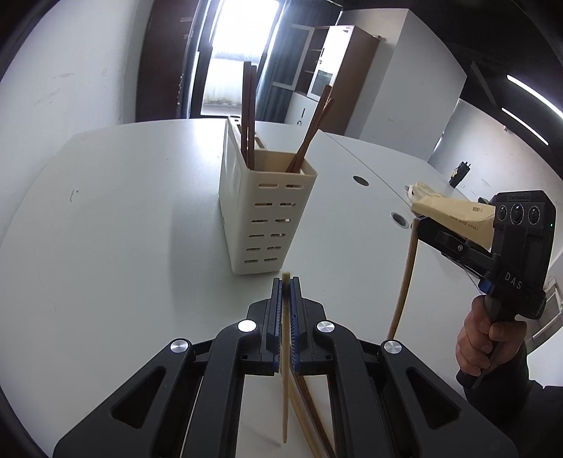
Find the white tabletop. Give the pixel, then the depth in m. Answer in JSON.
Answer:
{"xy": [123, 211], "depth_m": 0.295}

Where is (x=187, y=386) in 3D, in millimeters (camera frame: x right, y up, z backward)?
(-31, -49, -51)

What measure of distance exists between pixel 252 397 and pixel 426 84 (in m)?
3.128

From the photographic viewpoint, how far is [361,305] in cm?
29.4

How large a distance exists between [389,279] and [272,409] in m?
0.287

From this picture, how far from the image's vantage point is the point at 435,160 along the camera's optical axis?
12.445 ft

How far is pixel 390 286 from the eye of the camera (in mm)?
335

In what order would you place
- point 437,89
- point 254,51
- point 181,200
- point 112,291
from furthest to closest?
point 254,51 → point 437,89 → point 181,200 → point 112,291

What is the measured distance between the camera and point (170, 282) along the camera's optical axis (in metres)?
0.241

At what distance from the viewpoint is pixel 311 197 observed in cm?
46.9

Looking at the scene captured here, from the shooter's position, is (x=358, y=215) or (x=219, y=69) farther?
(x=219, y=69)

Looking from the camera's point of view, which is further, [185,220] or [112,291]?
[185,220]

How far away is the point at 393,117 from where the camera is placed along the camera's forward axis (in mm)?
2064

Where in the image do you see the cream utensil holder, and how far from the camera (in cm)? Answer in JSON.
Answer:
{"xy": [262, 211], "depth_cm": 22.1}

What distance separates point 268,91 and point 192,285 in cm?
307.7

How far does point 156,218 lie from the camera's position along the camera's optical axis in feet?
1.011

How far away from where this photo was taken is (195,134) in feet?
1.889

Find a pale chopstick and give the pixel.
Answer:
(285,352)

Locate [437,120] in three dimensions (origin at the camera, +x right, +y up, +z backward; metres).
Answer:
(2.212, 1.638, -2.245)

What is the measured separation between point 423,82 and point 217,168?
2.810 metres
